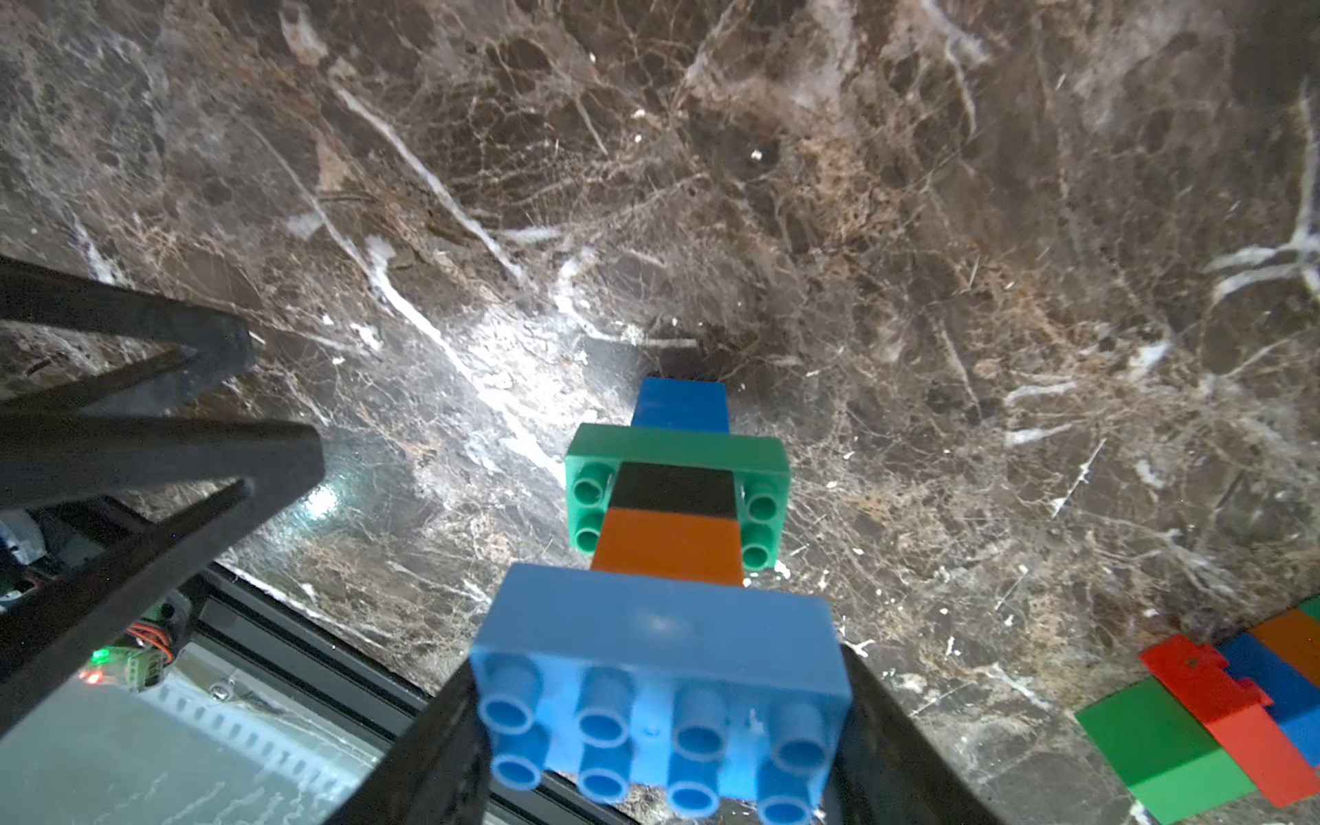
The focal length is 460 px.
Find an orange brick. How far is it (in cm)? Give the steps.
Pixel: (667, 545)
Opposite edges: (599, 537), (740, 553)
Apparent span = sqrt((740 - 599)^2 + (553 - 537)^2) = 142 px
Actual span: about 3.1 cm
Distance = focal length * actual span / apparent span = 460 * 3.1 / 142 = 10.0 cm
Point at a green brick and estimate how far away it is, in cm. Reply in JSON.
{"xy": [607, 445], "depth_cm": 13.4}
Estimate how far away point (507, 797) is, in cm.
29.0
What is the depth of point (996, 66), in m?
0.138
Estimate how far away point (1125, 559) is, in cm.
19.5
